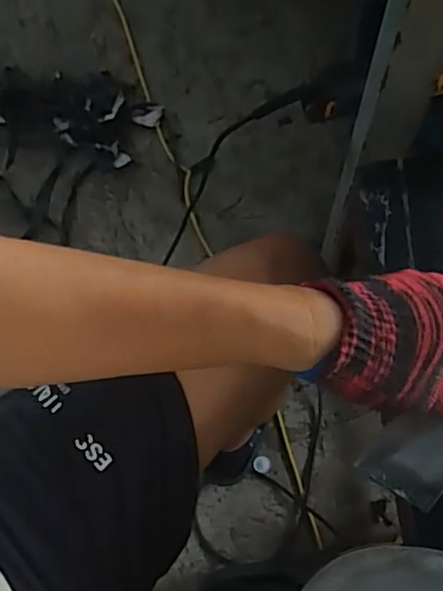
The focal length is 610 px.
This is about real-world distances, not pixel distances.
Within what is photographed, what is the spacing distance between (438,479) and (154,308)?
0.228 m

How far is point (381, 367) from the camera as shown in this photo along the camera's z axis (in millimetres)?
322

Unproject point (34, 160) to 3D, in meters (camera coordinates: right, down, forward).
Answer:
(-0.323, -0.227, 1.161)

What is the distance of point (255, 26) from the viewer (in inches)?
46.05

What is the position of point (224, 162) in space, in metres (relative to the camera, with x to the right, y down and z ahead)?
(0.008, -0.226, 1.141)

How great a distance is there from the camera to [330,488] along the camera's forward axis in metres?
0.941

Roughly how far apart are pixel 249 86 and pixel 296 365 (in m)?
0.918

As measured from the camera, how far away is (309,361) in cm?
32.2

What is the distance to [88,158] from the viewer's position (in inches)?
44.99

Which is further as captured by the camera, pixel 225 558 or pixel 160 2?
pixel 160 2

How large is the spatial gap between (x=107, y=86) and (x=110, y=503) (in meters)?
0.846

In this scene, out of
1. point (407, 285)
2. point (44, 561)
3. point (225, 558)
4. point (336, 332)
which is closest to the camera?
point (336, 332)

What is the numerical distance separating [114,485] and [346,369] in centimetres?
29.7

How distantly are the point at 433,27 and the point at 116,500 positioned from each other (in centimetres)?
46.4

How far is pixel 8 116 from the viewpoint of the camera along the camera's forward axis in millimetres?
1170

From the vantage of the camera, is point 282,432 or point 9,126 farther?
point 9,126

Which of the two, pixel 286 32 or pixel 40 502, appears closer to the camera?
pixel 40 502

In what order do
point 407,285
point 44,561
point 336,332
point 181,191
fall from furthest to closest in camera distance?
point 181,191, point 44,561, point 407,285, point 336,332

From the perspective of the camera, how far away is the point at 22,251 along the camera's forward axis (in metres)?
0.337

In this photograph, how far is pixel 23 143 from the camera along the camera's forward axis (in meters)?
1.167

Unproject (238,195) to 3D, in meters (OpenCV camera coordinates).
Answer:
(0.033, -0.170, 1.130)

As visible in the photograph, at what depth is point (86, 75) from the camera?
3.864 ft

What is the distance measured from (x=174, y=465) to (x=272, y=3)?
914 millimetres
